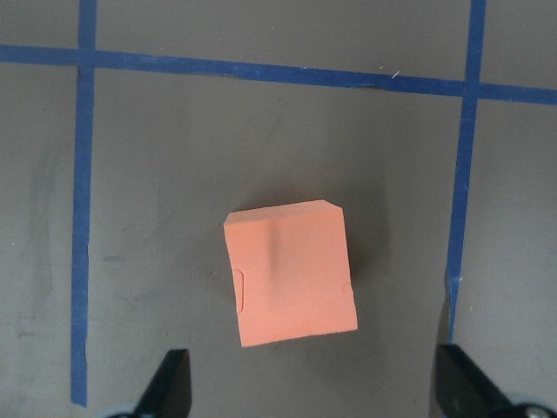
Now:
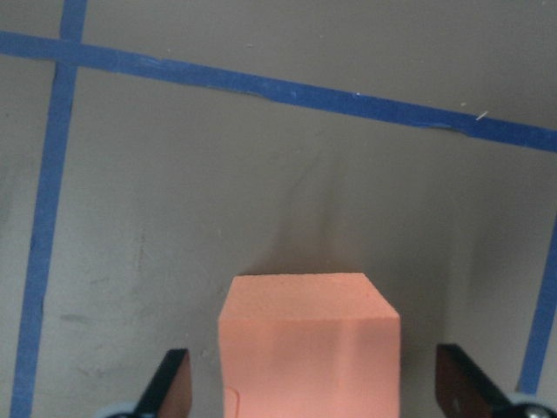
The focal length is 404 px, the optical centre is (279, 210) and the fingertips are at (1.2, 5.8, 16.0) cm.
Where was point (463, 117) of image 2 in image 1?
[382, 77]
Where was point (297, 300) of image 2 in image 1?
[275, 214]
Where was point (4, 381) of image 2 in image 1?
[64, 314]
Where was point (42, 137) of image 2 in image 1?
[73, 123]
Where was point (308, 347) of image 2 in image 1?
[285, 236]
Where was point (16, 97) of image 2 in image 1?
[50, 95]
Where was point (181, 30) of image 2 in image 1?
[169, 33]
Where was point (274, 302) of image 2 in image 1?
[260, 215]
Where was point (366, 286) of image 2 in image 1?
[324, 203]
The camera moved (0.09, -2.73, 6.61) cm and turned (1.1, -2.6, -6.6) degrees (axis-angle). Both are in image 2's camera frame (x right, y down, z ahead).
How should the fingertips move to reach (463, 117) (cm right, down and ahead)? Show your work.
Match in image 1: (382, 77)
Lens distortion: small
With the camera's turn undone = (382, 77) rotated by (-1.1, 2.6, 6.6) degrees = (415, 98)
Parallax in x = 415 − 463 = -48 px
Pixels from centre = 415 − 279 = 136 px
Depth = (focal length × move right − pixels from centre × move ahead) ÷ parallax = (404 × 0.09 − 136 × 6.61) ÷ (-48) = (36.36 − 898.96) ÷ (-48) = -862.6 ÷ (-48) = 18.0 cm
Right of the camera = (x − centre x) × depth ÷ focal length = (463 − 279) × 18.0 ÷ 404 = 8.2 cm
Down from the camera = (y − centre y) × depth ÷ focal length = (117 − 210) × 18.0 ÷ 404 = -4.1 cm
Offset = (right, down, depth) − fingertips = (8.2, -4.1, 18.0) − (1.2, 5.8, 16.0) = (7.0, -9.9, 2.0) cm
If I closed now, would that point be between the fingertips? no
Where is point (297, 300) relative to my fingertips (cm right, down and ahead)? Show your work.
Match in image 1: (275, 214)
Lens distortion: small
With the camera's turn undone = (275, 214) rotated by (-1.1, 2.6, 6.6) degrees = (292, 222)
Parallax in y = 222 − 300 = -78 px
Pixels from centre = 222 − 210 = 12 px
Depth = (focal length × move down − pixels from centre × move ahead) ÷ parallax = (404 × (-2.73) − 12 × 6.61) ÷ (-78) = (-1102.92 − 79.32) ÷ (-78) = -1182.24 ÷ (-78) = 15.2 cm
Right of the camera = (x − centre x) × depth ÷ focal length = (297 − 279) × 15.2 ÷ 404 = 0.7 cm
Down from the camera = (y − centre y) × depth ÷ focal length = (300 − 210) × 15.2 ÷ 404 = 3.4 cm
Offset = (right, down, depth) − fingertips = (0.7, 3.4, 15.2) − (1.2, 5.8, 16.0) = (-0.5, -2.4, -0.8) cm
If I closed now, would that point be between the fingertips? no
